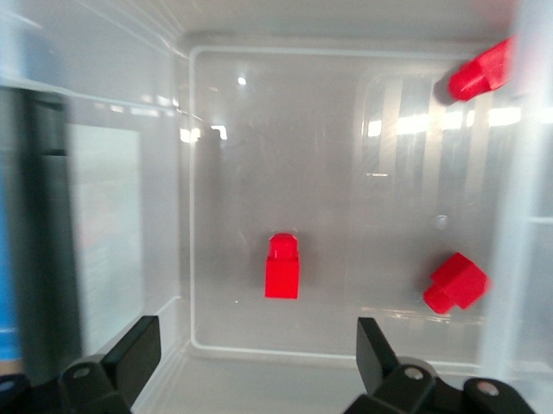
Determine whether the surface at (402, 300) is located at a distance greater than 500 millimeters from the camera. No
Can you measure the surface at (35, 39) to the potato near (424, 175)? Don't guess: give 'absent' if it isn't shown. absent
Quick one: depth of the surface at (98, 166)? 232 millimeters
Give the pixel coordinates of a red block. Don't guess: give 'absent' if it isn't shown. (283, 265)
